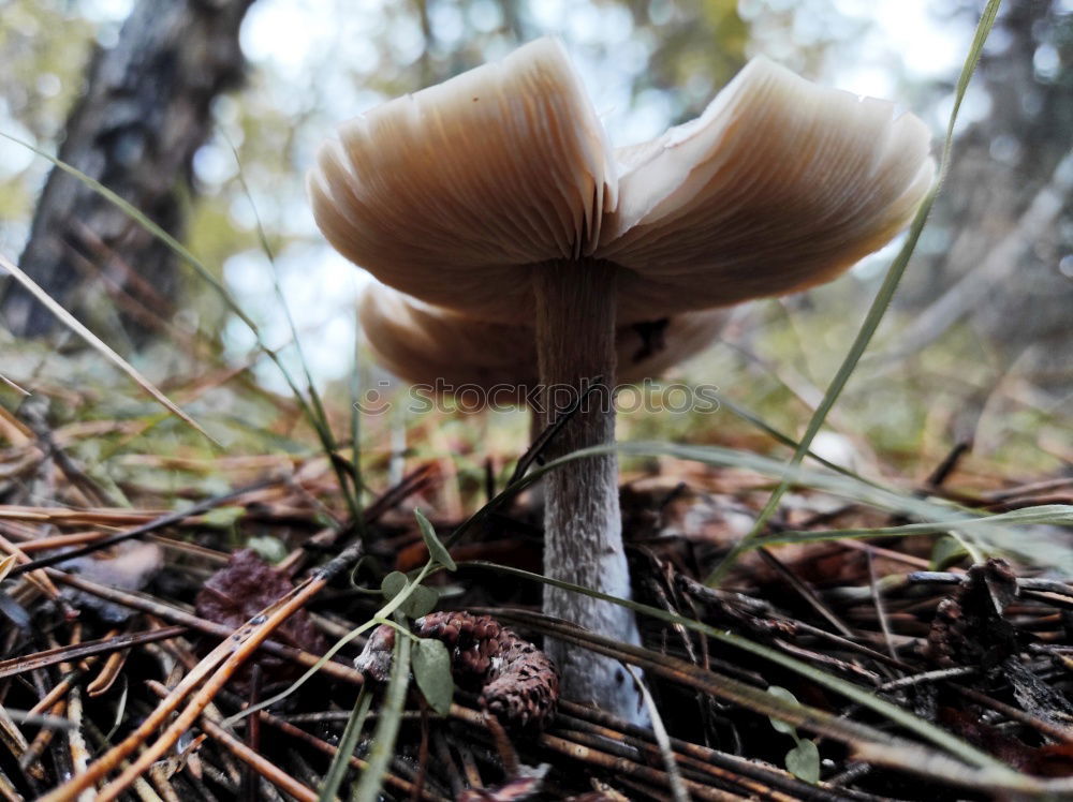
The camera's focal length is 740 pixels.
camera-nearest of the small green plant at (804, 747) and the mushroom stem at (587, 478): The small green plant
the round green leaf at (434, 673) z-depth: 8.6 centimetres
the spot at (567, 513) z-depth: 12.2 centimetres
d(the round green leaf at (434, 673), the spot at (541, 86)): 6.9 centimetres
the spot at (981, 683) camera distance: 9.6 centimetres
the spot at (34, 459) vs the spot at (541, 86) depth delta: 6.0 centimetres
